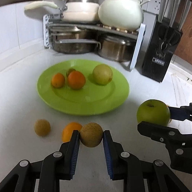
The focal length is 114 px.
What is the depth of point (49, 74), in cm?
27.7
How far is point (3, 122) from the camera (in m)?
0.177
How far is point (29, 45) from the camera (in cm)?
38.6
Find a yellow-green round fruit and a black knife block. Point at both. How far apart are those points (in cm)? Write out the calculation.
Yellow-green round fruit: at (102, 74), depth ≈ 25.3 cm
Black knife block: at (160, 53), depth ≈ 28.5 cm
Offset in the image plane ≈ 21.8 cm
Depth offset = 28.5 - 25.3 = 3.2 cm
Straight-line distance = √(offset in the image plane² + depth offset²) = √(21.8² + 3.2²) = 22.0 cm
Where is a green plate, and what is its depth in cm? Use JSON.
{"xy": [107, 103], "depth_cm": 22.4}
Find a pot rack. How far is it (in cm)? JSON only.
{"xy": [92, 34], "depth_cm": 38.9}
